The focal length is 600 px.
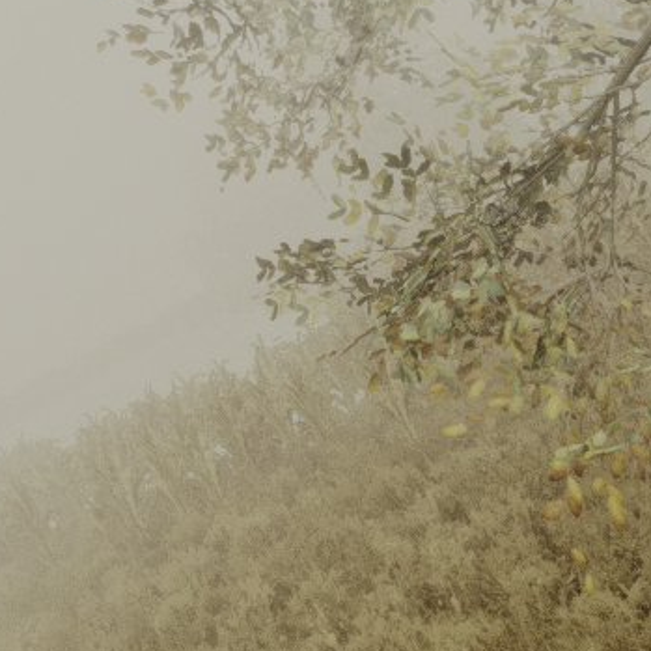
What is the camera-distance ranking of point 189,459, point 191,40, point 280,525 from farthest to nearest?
point 189,459
point 280,525
point 191,40

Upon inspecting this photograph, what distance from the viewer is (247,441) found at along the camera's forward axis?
9.65 m

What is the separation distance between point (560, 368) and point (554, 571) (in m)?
1.81

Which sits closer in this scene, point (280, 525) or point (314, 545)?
point (314, 545)

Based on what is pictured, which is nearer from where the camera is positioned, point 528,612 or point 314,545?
point 528,612

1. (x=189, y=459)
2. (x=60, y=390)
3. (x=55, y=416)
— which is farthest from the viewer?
(x=60, y=390)

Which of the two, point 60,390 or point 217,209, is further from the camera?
point 217,209

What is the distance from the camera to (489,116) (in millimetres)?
6134

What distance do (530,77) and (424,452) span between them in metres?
4.98

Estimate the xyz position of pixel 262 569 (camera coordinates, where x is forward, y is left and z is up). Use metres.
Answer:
(7.21, 0.79, -2.73)

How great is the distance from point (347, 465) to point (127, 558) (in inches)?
144

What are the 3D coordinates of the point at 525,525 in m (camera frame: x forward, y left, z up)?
(6.18, -1.78, -1.79)

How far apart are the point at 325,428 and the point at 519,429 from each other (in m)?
3.23

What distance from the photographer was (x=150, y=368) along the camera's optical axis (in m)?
33.4

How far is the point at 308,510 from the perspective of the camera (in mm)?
7471

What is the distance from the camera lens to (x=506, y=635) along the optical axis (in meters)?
4.96

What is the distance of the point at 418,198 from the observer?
1037 inches

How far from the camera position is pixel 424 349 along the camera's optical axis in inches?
189

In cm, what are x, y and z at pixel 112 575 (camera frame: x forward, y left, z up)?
(888, 315, -357)

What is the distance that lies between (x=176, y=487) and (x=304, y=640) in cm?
400
